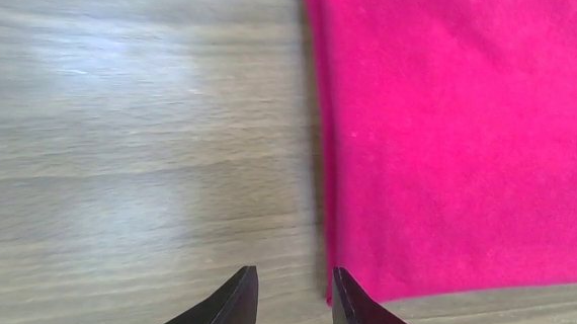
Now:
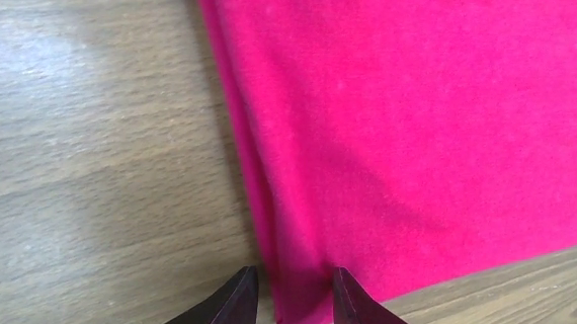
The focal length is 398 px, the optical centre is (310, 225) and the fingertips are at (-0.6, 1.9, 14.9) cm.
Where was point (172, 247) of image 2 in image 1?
[260, 226]
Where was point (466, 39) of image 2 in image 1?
[511, 98]
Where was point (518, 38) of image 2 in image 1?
[556, 101]
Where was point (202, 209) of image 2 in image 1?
[287, 201]
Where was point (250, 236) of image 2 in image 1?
[319, 227]
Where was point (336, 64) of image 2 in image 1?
[406, 106]
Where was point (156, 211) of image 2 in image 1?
[253, 197]
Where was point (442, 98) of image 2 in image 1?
[487, 141]
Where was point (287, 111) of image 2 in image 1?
[367, 137]
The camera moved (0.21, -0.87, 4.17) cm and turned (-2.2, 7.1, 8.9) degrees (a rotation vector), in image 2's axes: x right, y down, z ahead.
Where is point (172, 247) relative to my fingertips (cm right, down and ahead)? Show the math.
Same point in image 1: (260, 226)
Lens distortion: small
With the camera's turn undone = (260, 226) rotated by (2.2, -7.1, -8.9) degrees = (209, 222)
Disparity in x = 209 - 172 = 37 px
Pixels from centre = 209 - 310 = -101 px
Depth = (focal length * move right - pixels from centre * move ahead) / disparity = (398 * 0.21 - (-101) * 4.17) / 37 = (83.58 - (-421.17)) / 37 = 504.75 / 37 = 13.6 cm
Right of the camera = (x - centre x) * depth / focal length = (172 - 310) * 13.6 / 398 = -4.7 cm
Down from the camera = (y - centre y) * depth / focal length = (247 - 225) * 13.6 / 398 = 0.8 cm
Offset = (right, down, depth) - fingertips = (-4.7, 0.8, 13.6) - (-0.6, 1.9, 14.9) = (-4.1, -1.1, -1.3) cm
Between the fingers? maybe
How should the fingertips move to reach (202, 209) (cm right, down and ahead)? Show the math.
Same point in image 1: (287, 201)
Lens distortion: small
With the camera's turn undone = (287, 201) rotated by (2.2, -7.1, -8.9) degrees = (232, 193)
Disparity in x = 232 - 202 = 30 px
Pixels from centre = 232 - 310 = -78 px
Depth = (focal length * move right - pixels from centre * move ahead) / disparity = (398 * 0.21 - (-78) * 4.17) / 30 = (83.58 - (-325.26)) / 30 = 408.84 / 30 = 13.6 cm
Right of the camera = (x - centre x) * depth / focal length = (202 - 310) * 13.6 / 398 = -3.7 cm
Down from the camera = (y - centre y) * depth / focal length = (209 - 225) * 13.6 / 398 = -0.5 cm
Offset = (right, down, depth) - fingertips = (-3.7, -0.5, 13.6) - (-0.6, 1.9, 14.9) = (-3.1, -2.4, -1.3) cm
Between the fingers? no
